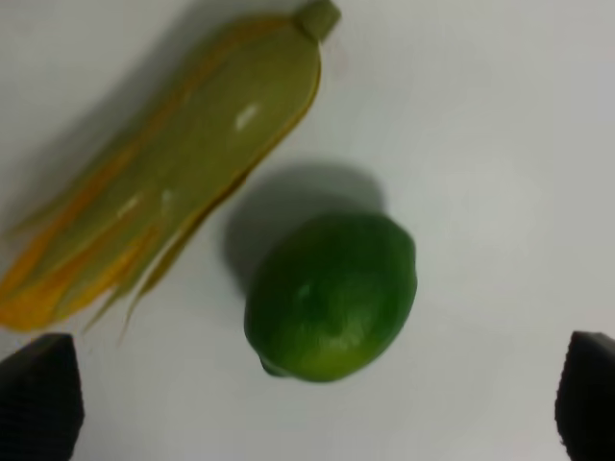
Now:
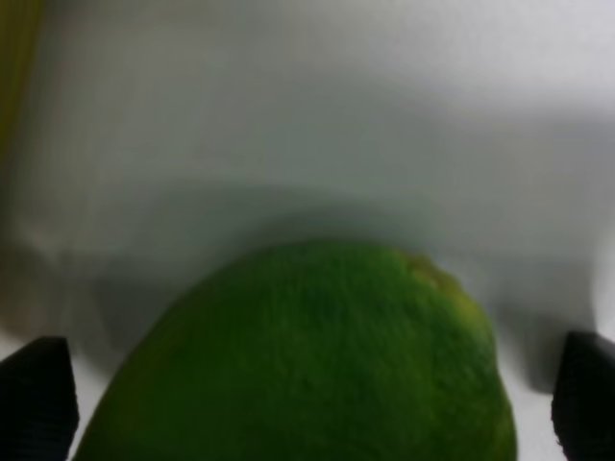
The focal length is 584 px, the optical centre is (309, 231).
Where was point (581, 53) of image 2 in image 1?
[465, 177]
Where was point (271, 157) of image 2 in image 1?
[350, 188]
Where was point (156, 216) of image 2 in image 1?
[294, 202]
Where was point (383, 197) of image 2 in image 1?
[386, 213]
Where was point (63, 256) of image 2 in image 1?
[246, 211]
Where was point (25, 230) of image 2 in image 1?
[236, 195]
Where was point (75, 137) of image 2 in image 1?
[277, 163]
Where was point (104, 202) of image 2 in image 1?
[276, 191]
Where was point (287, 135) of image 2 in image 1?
[359, 181]
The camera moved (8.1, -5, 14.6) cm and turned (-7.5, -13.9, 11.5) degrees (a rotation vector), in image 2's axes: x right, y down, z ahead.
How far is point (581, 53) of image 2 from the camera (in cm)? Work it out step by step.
In image 1: (465, 177)
Lens distortion: small
Corrected for the turn = (465, 177) rotated by (7.5, 13.9, -11.5) degrees = (612, 39)
Disparity in x = 612 - 581 = 31 px
Pixels from centre = 612 - 309 = 303 px
Depth = (focal length * move right - pixels from centre * move ahead) / disparity = (584 * 8.1 - 303 * 14.6) / 31 = (4730.4 - 4423.8) / 31 = 306.6 / 31 = 9.9 cm
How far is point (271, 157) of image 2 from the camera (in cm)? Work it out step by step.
In image 1: (350, 188)
Lens distortion: small
Corrected for the turn = (350, 188) rotated by (7.5, 13.9, -11.5) degrees = (481, 83)
Disparity in x = 481 - 271 = 210 px
Pixels from centre = 481 - 309 = 172 px
Depth = (focal length * move right - pixels from centre * move ahead) / disparity = (584 * 8.1 - 172 * 14.6) / 210 = (4730.4 - 2511.2) / 210 = 2219.2 / 210 = 10.6 cm
